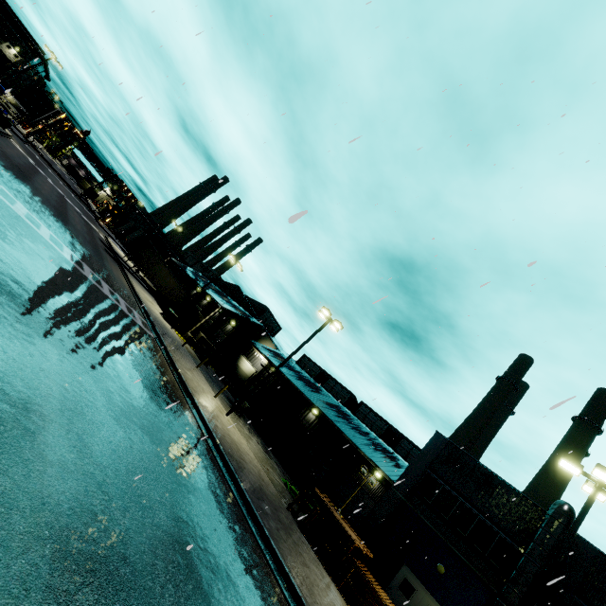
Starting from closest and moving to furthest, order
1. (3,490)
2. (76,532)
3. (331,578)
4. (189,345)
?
(3,490)
(76,532)
(331,578)
(189,345)

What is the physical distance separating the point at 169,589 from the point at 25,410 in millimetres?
3914

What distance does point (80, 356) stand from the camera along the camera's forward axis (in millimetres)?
8680

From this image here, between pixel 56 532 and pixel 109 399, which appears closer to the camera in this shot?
pixel 56 532

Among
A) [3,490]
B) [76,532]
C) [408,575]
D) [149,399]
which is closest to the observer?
[3,490]

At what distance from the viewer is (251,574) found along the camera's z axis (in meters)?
7.77

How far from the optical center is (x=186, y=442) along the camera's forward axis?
10805mm

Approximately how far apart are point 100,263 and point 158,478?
893 inches

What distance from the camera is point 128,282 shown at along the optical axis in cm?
2986

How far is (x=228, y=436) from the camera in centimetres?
1608

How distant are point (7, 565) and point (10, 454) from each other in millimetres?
1596

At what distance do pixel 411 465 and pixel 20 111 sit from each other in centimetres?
11680

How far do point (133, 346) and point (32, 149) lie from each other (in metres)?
66.0

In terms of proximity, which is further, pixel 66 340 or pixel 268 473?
pixel 268 473

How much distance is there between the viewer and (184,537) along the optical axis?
6.48m

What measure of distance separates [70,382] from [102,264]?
70.5ft

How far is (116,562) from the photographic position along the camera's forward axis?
4.55 meters

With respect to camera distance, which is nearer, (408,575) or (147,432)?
(147,432)

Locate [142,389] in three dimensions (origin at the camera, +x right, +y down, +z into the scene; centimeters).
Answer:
(-584, 315, 1103)

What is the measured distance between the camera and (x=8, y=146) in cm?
2958

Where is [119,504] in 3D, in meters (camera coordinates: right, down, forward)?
(-3.35, 3.68, 5.54)

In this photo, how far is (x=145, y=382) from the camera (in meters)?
11.9

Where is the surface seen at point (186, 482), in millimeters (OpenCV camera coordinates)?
(-3271, 5020, 8477)
